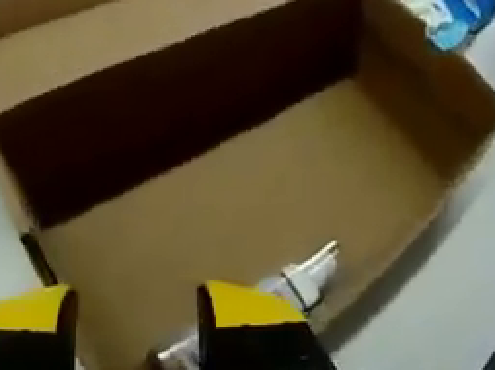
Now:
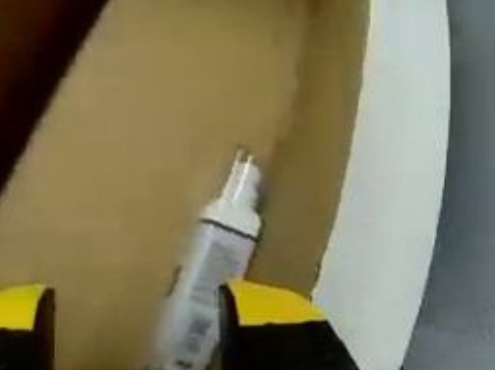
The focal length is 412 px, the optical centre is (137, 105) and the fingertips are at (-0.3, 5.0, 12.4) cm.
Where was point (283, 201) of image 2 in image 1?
[344, 287]
